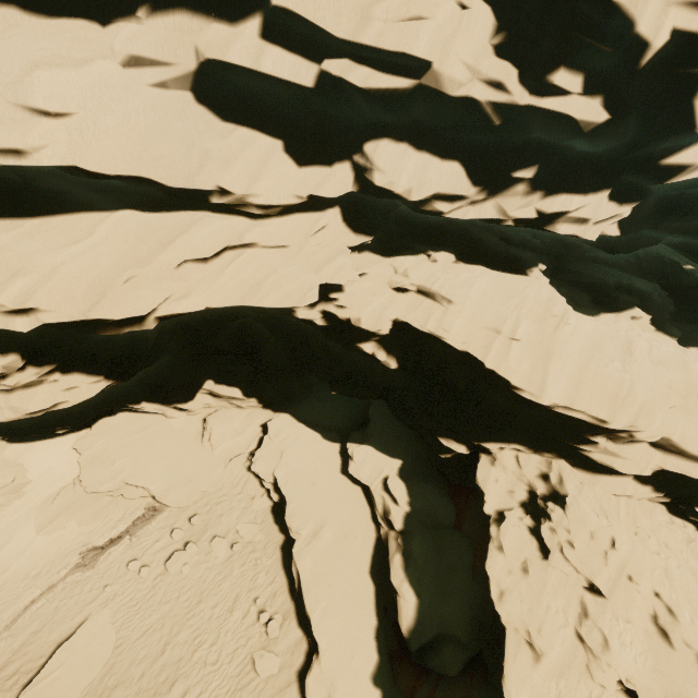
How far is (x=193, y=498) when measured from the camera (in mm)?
16844

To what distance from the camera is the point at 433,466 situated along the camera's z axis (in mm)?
17266

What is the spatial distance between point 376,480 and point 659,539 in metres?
10.1

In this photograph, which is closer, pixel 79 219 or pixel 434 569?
pixel 79 219

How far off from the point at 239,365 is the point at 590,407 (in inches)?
618

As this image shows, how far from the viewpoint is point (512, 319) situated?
36.2 feet

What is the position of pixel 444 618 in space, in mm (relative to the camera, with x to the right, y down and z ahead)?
(3147, 8901, 11508)

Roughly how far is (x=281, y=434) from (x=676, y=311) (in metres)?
20.6

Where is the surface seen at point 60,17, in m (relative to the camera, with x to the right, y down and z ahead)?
(-5.94, -6.82, 7.19)

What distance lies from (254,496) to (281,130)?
15433mm

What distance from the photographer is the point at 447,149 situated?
384 inches

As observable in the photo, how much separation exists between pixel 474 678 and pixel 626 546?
19.6 ft

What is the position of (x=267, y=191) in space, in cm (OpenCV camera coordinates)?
(-215, -417, 924)

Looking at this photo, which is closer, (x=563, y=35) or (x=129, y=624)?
(x=563, y=35)

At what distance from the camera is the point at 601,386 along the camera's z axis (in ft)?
34.7

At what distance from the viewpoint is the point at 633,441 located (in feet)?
36.8

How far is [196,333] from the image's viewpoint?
15.8 m

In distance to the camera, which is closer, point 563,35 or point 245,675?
point 563,35

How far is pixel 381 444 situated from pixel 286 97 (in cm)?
1505

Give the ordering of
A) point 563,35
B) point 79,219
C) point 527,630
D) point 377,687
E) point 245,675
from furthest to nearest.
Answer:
1. point 245,675
2. point 377,687
3. point 527,630
4. point 79,219
5. point 563,35

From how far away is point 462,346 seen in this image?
10.6m

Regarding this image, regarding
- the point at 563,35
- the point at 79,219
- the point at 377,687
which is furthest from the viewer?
the point at 377,687

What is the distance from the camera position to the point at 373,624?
1230cm
